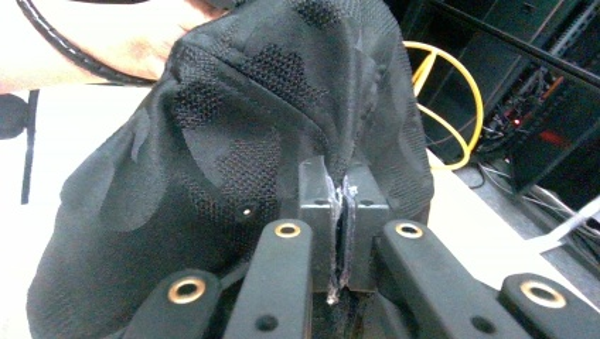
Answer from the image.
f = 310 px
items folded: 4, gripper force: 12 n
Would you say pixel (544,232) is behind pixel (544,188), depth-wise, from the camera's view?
No
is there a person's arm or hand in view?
yes, part of one shows at the top left.
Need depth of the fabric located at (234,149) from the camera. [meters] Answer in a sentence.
Looking through the camera, the fabric located at (234,149) is about 0.1 m away.
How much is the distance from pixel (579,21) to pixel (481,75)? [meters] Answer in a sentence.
Pixel (481,75) lies at a distance from pixel (579,21) of about 0.7 m.
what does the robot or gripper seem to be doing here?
it seems to be gripping a piece of cloth while a person's hand is nearby.
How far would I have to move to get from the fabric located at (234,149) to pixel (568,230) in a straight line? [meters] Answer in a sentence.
The fabric located at (234,149) and pixel (568,230) sit about 1.9 m from each other.
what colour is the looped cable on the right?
the looped cable is yellow.
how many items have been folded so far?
4 items
